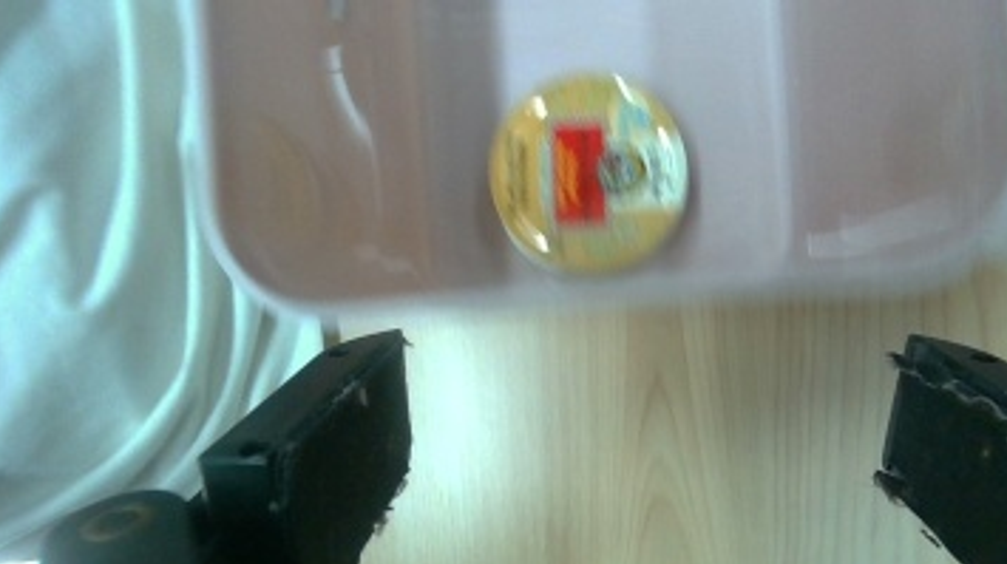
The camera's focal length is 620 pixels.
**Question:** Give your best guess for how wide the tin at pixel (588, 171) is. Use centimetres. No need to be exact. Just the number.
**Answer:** 7

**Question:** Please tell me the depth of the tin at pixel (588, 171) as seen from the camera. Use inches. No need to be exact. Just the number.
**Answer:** 9

